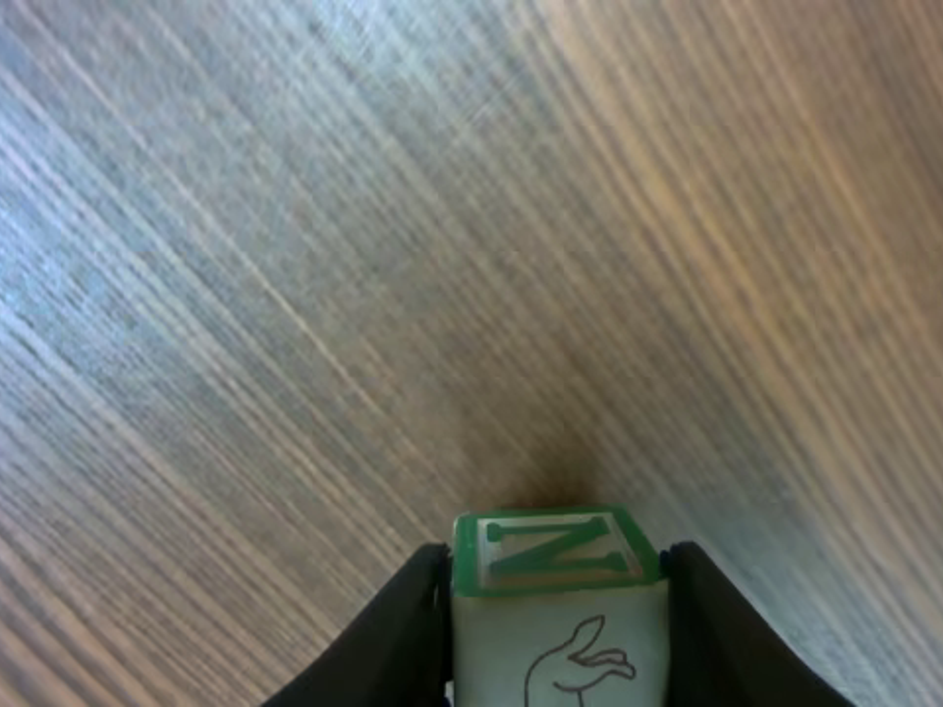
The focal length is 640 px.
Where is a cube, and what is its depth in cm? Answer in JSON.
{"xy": [560, 590], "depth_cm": 8.1}
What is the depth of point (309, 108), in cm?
10.2
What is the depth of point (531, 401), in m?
0.114
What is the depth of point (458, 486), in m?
0.116
